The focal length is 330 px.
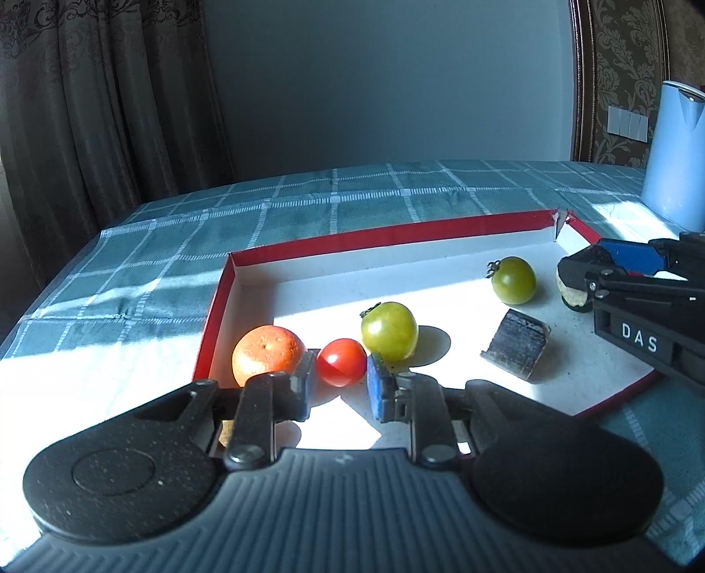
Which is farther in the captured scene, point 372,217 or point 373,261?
point 372,217

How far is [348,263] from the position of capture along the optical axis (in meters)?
0.27

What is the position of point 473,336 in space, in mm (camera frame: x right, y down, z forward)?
(86, 38, 204)

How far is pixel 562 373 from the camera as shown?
0.548 ft

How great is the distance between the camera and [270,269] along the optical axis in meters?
0.27

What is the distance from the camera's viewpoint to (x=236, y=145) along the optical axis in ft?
3.76

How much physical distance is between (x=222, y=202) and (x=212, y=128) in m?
0.82

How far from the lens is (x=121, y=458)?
4.9 cm

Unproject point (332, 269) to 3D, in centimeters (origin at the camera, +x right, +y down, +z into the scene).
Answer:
(-0.9, -0.8, 27.1)

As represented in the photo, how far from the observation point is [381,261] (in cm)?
27.3

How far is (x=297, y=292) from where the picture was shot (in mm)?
259

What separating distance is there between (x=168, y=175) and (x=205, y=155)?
0.946 ft

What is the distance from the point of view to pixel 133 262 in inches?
13.59

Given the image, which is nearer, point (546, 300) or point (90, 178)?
point (546, 300)

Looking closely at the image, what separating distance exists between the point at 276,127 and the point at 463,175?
2.761 feet

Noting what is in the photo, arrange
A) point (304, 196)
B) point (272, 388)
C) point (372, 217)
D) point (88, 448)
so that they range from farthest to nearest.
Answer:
point (304, 196)
point (372, 217)
point (272, 388)
point (88, 448)

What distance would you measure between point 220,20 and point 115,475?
1.33m

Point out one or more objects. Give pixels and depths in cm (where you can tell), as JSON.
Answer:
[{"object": "darker green tomato", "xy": [513, 280], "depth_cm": 20.8}, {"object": "checked teal tablecloth", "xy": [309, 207], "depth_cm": 40.6}, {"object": "small brown fruit", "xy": [227, 434]}, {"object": "red-rimmed white tray", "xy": [397, 234], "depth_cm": 26.8}, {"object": "red tomato", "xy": [342, 362], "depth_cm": 15.3}, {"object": "yellow-green tomato", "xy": [389, 331], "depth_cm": 17.9}]
